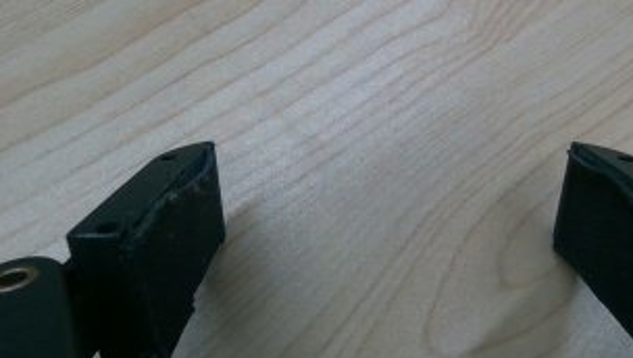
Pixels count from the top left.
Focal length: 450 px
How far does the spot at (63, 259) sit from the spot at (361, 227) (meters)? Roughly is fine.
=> 0.07 meters
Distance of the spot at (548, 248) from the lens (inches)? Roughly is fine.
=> 4 inches, roughly.
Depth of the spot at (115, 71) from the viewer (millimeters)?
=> Approximately 127 millimeters.
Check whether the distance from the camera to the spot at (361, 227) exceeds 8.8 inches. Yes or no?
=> no
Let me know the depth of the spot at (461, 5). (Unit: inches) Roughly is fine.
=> Roughly 5 inches.
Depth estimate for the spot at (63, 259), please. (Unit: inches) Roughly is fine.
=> The depth is 4 inches.
